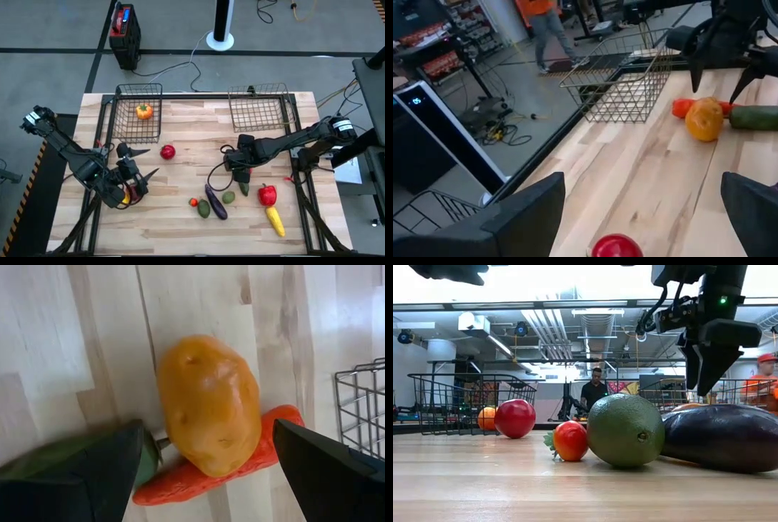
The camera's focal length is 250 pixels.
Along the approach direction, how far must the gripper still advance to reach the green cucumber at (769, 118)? 31.8 cm.
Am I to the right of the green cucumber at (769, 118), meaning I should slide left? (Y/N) N.
